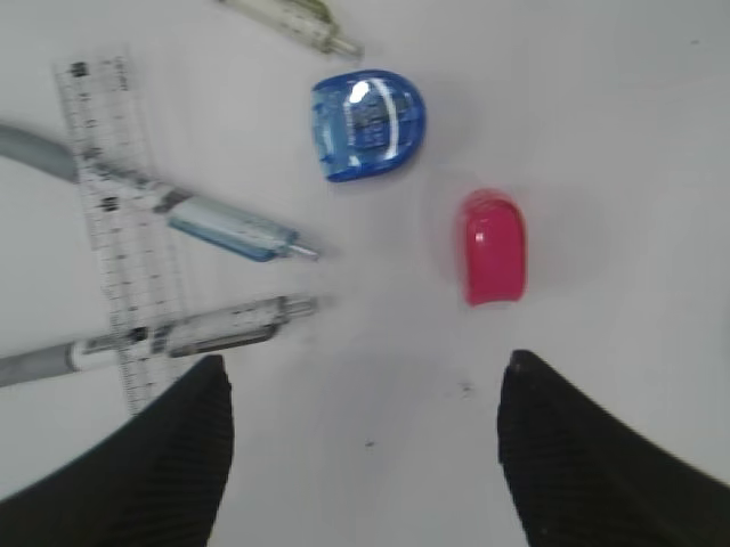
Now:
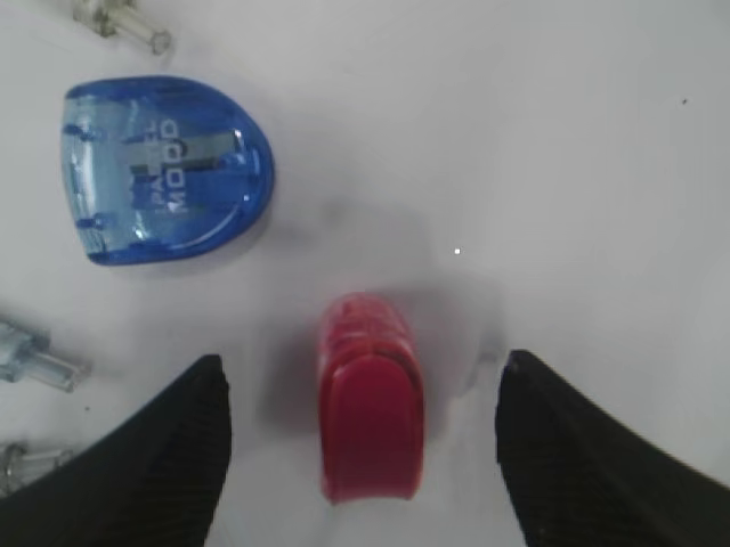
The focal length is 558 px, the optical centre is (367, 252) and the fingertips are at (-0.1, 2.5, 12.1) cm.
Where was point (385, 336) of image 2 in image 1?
[502, 198]
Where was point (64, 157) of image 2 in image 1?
[312, 123]
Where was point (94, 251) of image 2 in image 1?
[329, 174]
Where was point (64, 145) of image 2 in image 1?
[312, 116]
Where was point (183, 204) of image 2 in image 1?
[381, 140]
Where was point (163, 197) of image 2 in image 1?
[370, 137]
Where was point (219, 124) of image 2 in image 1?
[398, 93]
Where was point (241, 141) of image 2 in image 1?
[410, 101]
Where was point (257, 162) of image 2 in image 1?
[420, 112]
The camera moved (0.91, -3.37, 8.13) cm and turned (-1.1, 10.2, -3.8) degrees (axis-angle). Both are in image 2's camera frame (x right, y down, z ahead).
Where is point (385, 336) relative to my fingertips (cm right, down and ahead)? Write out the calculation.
In image 1: (502, 198)
Lens distortion: small
Corrected for the turn = (502, 198) rotated by (1.1, -10.2, 3.8) degrees = (404, 194)
Disparity in y = 194 - 336 = -142 px
Pixels from centre = 194 - 252 = -58 px
Depth = (focal length * move down - pixels from centre * move ahead) / disparity = (558 * (-3.37) - (-58) * 8.13) / (-142) = (-1880.46 - (-471.54)) / (-142) = -1408.92 / (-142) = 9.9 cm
Right of the camera = (x - centre x) * depth / focal length = (385 - 367) * 9.9 / 558 = 0.3 cm
Down from the camera = (y - centre y) * depth / focal length = (336 - 252) * 9.9 / 558 = 1.5 cm
From the fingertips = (right, down, depth) - fingertips = (0.3, 1.5, 9.9) - (-0.1, 2.5, 12.1) = (0.4, -1.0, -2.2) cm
Would the fingertips close on that exact spot? no
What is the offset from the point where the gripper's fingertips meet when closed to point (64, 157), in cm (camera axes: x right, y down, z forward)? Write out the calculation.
In image 1: (312, 123)
Lens distortion: small
Corrected for the turn = (312, 123) rotated by (1.1, -10.2, 3.8) degrees = (218, 100)
Disparity in x = 218 - 64 = 154 px
Pixels from centre = 218 - 367 = -149 px
Depth = (focal length * move right - pixels from centre * move ahead) / disparity = (558 * 0.91 - (-149) * 8.13) / 154 = (507.78 - (-1211.37)) / 154 = 1719.15 / 154 = 11.2 cm
Right of the camera = (x - centre x) * depth / focal length = (64 - 367) * 11.2 / 558 = -6.1 cm
Down from the camera = (y - centre y) * depth / focal length = (157 - 252) * 11.2 / 558 = -1.9 cm
From the fingertips = (right, down, depth) - fingertips = (-6.1, -1.9, 11.2) - (-0.1, 2.5, 12.1) = (-6.0, -4.4, -0.9) cm
Would the fingertips close on that exact spot? no
